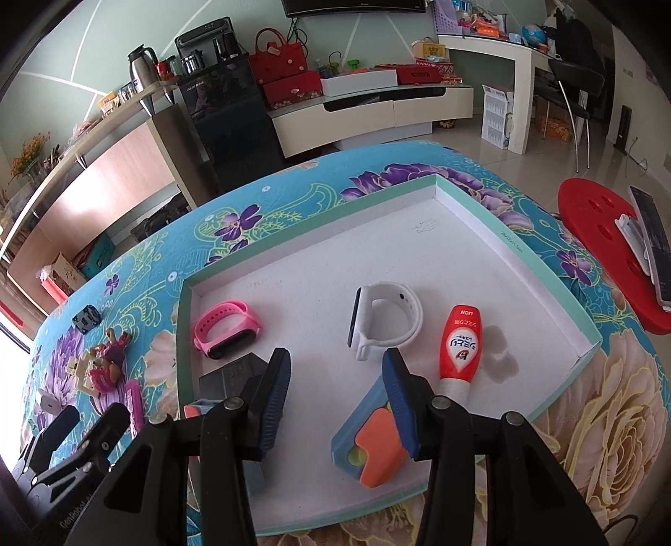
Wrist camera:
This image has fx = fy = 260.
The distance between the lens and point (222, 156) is 101.0 cm.
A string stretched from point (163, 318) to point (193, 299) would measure 5.7 cm.
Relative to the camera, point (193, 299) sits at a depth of 23.4 cm.
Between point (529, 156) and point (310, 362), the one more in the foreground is point (310, 362).
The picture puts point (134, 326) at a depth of 24.8 cm.
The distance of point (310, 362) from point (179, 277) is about 20.8 cm.
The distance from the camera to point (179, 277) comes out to 27.5 cm.
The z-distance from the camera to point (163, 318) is 24.4 cm.
